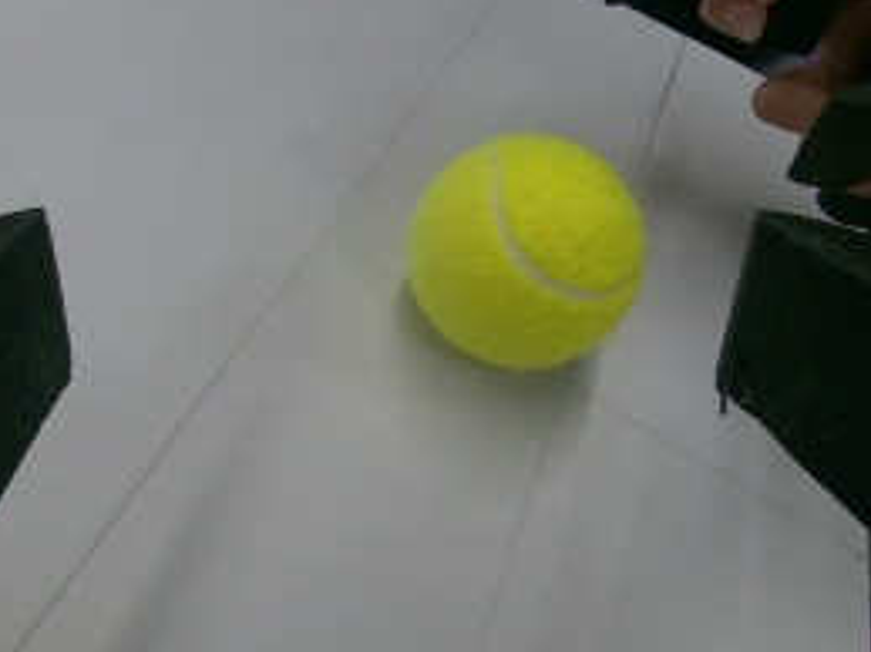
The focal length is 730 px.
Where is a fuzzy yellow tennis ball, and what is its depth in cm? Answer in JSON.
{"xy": [526, 233], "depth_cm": 18.1}
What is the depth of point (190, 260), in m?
0.22
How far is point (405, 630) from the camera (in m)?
0.18
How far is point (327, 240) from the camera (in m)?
0.24
